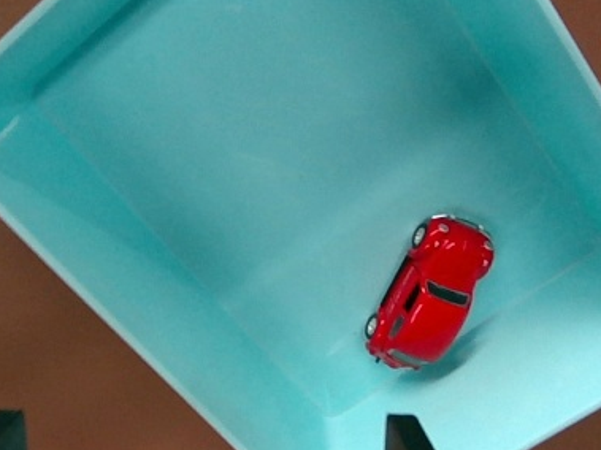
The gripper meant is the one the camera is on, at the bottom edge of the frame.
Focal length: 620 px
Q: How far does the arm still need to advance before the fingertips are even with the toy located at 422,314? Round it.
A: 19 cm ahead.
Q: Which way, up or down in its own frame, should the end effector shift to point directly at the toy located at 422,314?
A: To aim directly at the toy located at 422,314, the end effector must shift, in its own frame, down.
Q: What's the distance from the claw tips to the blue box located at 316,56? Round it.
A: About 24 cm from the blue box located at 316,56.
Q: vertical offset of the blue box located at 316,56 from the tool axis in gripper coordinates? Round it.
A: The TCP, moving up or down in the gripper's own frame to center on the blue box located at 316,56, needs to go 12 cm up.
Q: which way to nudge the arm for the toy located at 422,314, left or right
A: Hmm, right.
